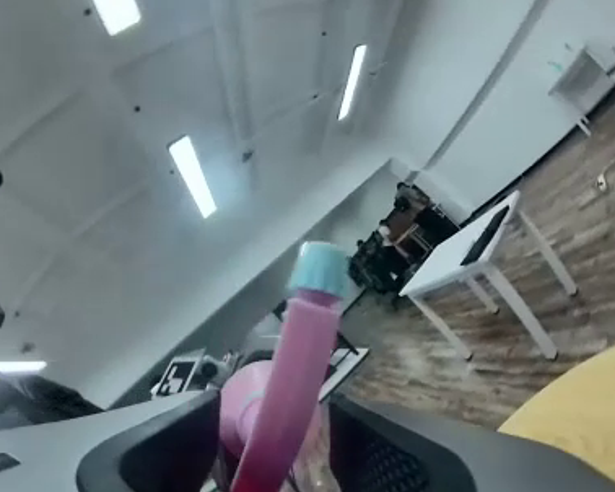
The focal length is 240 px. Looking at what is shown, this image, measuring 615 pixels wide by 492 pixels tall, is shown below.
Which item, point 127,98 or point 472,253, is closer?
point 472,253

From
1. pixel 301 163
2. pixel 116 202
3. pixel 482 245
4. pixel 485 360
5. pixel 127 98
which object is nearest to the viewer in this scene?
pixel 482 245

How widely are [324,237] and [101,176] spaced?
4816 millimetres

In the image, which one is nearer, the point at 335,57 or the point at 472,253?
the point at 472,253

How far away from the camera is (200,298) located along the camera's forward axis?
4.213m

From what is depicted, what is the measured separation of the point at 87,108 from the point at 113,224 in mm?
1713

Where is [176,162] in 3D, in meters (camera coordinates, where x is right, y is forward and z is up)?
(-1.304, 2.239, 0.881)

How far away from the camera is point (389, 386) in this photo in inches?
101.21

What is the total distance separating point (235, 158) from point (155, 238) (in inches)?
77.18

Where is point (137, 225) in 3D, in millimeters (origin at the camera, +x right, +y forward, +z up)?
(-2657, 3334, 373)

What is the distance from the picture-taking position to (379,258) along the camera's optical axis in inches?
217.88

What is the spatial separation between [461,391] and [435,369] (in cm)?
58.4

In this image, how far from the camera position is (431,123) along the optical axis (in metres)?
4.783

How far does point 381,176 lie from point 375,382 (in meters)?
5.283

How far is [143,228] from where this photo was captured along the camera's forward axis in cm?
347.2

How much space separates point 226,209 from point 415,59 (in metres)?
4.727

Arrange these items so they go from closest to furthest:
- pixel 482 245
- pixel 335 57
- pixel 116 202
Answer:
pixel 482 245
pixel 116 202
pixel 335 57

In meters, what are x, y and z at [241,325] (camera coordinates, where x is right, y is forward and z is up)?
(-1.491, 5.269, -1.803)

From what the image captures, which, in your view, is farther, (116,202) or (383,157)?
(383,157)

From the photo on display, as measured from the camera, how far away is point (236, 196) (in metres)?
4.750

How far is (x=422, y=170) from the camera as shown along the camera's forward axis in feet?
18.850

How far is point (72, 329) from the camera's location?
3078 millimetres

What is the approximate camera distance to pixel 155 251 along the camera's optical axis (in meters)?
3.918
